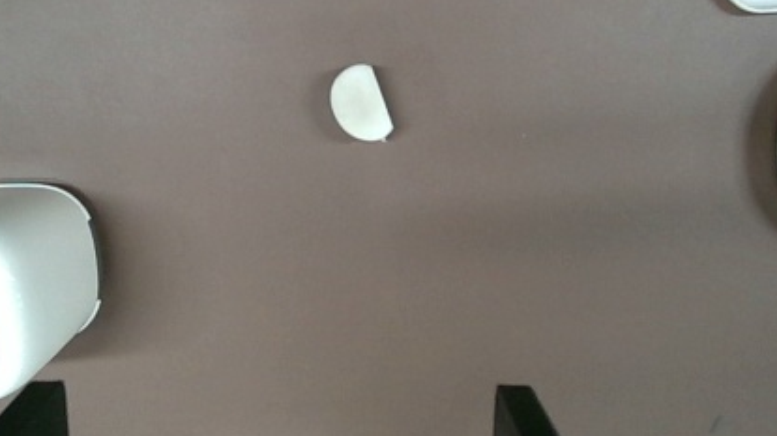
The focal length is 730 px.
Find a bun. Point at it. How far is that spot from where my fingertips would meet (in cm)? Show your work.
Where the fingertips would meet: pixel (280, 428), depth ≈ 16.4 cm
Bun: pixel (358, 105), depth ≈ 58.4 cm
Ahead = object depth − fingertip depth = 58.4 − 16.4 = 42.0 cm
Right of the fingertips ≈ 3.6 cm
Down from the fingertips ≈ -10.1 cm
Distance = √(ahead² + right² + down²) = √(42.0² + 3.6² + (-10.1)²) = 43.3 cm
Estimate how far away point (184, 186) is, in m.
0.620
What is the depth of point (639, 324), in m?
0.634
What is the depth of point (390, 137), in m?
0.616
